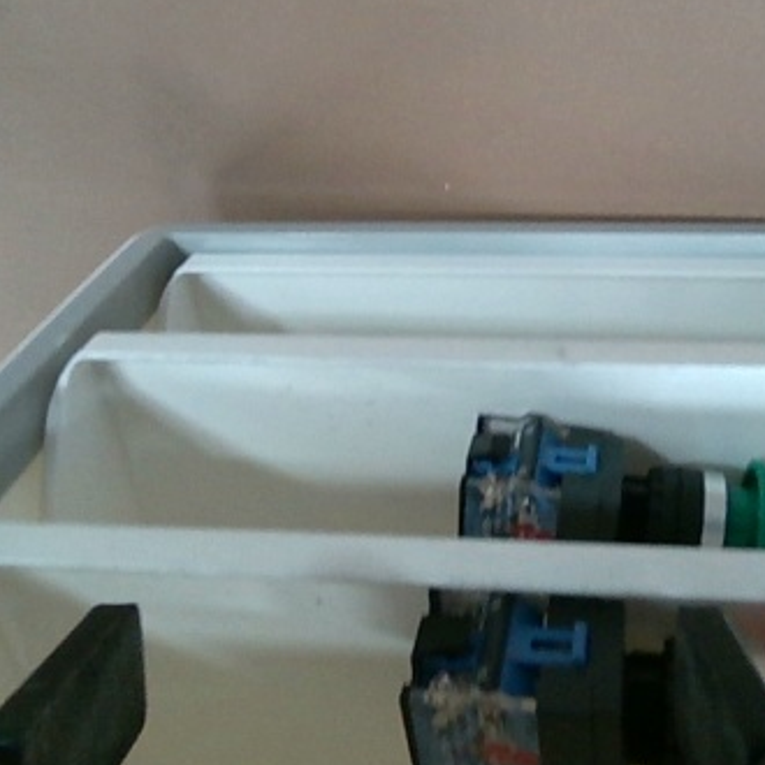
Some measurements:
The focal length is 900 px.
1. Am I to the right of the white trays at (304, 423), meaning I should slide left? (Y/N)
Y.
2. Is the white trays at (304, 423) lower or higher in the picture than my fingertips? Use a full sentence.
The white trays at (304, 423) is higher in the picture.
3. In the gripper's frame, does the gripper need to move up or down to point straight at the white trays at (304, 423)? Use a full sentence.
In gripper coordinates, pointing straight at the white trays at (304, 423) requires the gripper to move up.
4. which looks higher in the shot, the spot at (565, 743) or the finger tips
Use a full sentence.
The finger tips are higher in the shot.
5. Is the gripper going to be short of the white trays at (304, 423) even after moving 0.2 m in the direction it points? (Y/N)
N.
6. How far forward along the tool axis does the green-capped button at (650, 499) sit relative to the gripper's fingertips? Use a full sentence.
Measured along the approach axis, the fingertips are short of the green-capped button at (650, 499) by 0.058 m.
